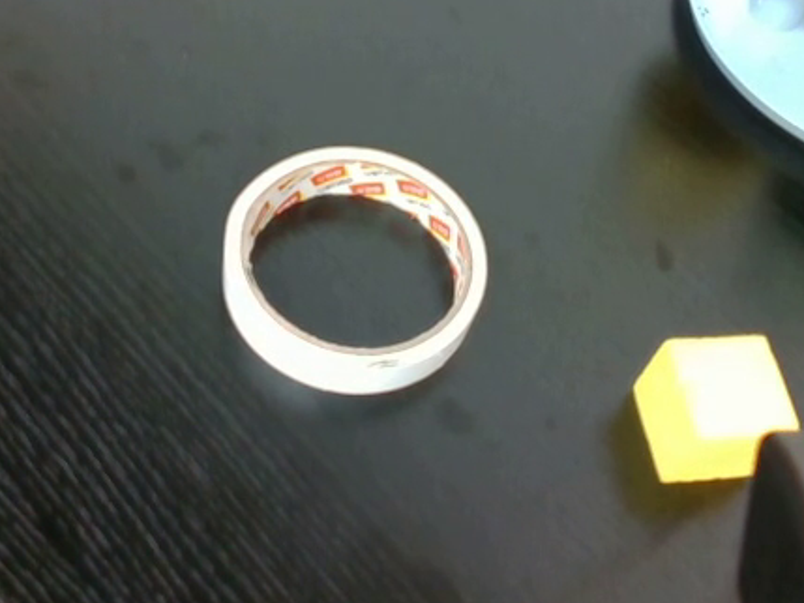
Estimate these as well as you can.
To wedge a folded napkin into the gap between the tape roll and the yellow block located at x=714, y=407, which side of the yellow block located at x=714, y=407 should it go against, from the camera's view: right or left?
left

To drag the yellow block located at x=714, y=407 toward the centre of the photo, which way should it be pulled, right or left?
left

